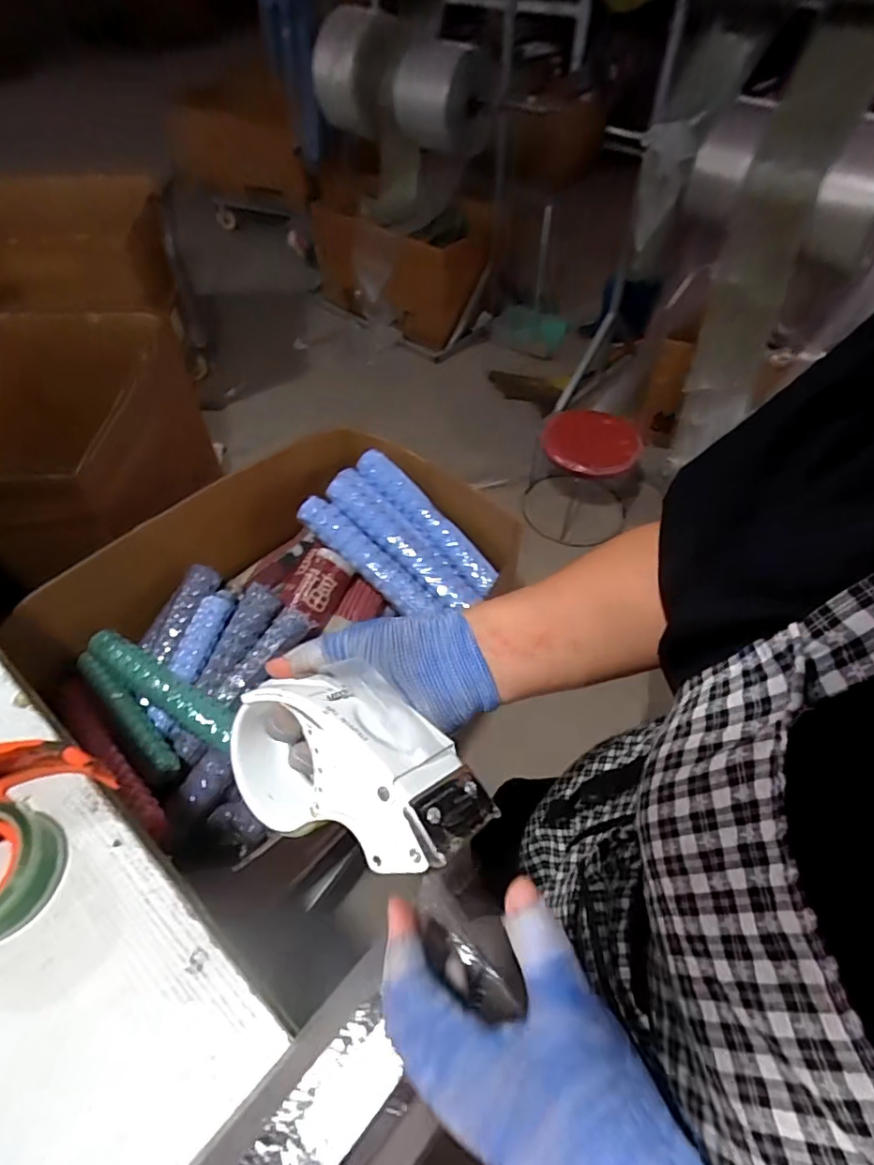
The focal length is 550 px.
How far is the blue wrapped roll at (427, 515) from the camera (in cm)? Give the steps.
Edges: (365, 454), (492, 589)
Physical size ≈ 39.8 cm
Apparent size = √((492 − 365)² + (589 − 454)²) = 185 px
Distance from the camera = focal length × physical size / apparent size = 550 × 39.8 / 185 = 118.3 cm
